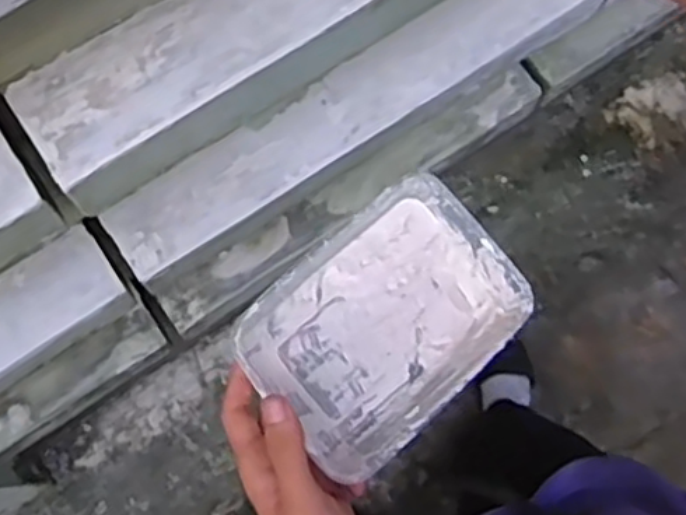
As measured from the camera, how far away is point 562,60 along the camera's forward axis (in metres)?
1.202

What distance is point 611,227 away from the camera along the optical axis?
169.0cm

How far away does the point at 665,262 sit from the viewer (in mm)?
1676

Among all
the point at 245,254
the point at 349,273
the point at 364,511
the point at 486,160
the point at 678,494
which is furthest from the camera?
the point at 486,160

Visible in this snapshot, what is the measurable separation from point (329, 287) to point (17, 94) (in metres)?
0.256

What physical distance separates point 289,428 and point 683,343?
1.387 meters

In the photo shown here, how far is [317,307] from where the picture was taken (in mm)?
524

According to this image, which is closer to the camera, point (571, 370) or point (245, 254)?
point (245, 254)

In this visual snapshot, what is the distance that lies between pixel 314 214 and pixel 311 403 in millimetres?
650

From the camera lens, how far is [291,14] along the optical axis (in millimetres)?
591

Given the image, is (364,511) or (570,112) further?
(570,112)

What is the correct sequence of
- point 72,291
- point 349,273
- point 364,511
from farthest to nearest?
1. point 364,511
2. point 72,291
3. point 349,273

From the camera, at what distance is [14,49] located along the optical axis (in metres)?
0.542

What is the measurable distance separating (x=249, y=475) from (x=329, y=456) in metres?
0.054

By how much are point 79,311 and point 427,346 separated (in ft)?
1.424

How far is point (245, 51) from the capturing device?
0.582 meters

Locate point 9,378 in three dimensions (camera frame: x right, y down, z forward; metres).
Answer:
(-0.337, 0.122, 0.845)

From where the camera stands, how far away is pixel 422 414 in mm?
489

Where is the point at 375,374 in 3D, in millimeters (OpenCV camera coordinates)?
(20, 71, 522)

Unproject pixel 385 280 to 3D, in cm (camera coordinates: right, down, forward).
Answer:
(2.7, 1.4, 53.5)

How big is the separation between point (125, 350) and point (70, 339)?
0.227 metres

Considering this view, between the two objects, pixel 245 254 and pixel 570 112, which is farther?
pixel 570 112

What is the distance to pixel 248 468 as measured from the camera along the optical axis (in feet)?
1.555
